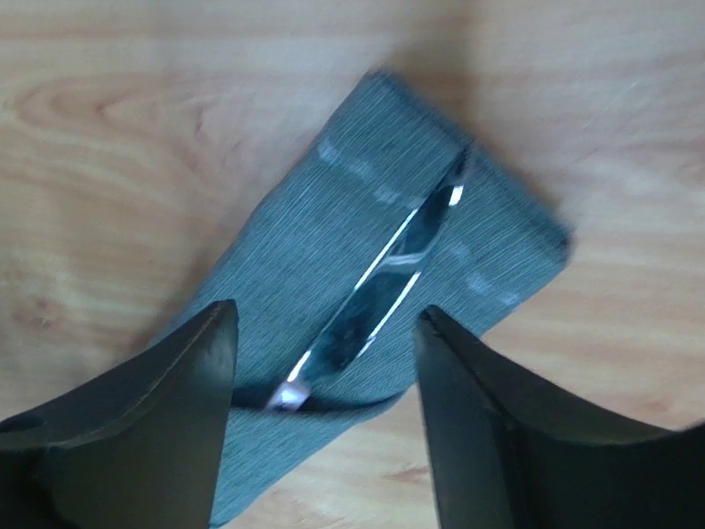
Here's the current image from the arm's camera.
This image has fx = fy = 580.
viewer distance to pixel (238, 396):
9.6 in.
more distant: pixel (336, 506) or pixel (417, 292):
Pixel (336, 506).
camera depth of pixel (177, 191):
9.0 in.
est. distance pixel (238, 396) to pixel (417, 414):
3.2 in.
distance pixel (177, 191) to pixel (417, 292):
4.1 in.
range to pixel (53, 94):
8.6 in.
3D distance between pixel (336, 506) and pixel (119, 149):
8.1 in.
